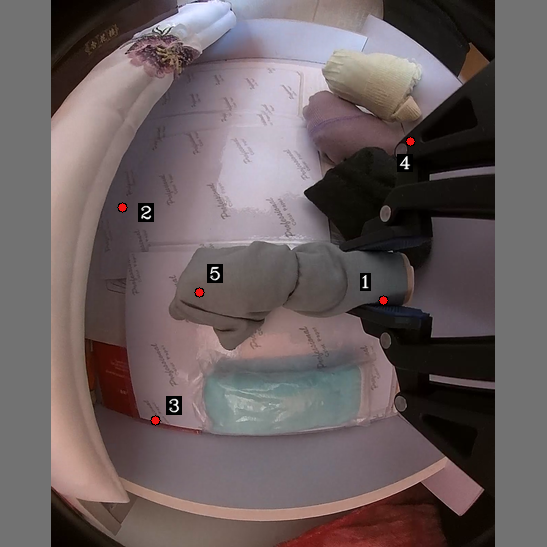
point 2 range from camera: 16.6 cm
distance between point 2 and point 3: 21.8 cm
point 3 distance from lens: 13.8 cm
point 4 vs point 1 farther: point 1
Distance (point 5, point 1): 9.1 cm
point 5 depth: 9.9 cm
